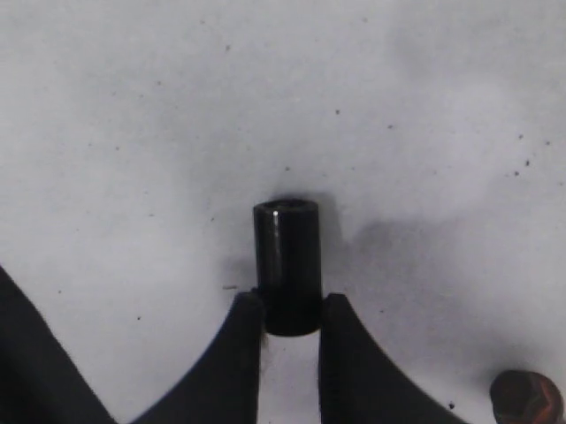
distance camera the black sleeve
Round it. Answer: ~0.11 m
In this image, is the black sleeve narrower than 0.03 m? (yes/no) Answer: Yes
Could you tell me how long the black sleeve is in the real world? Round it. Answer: ~0.04 m
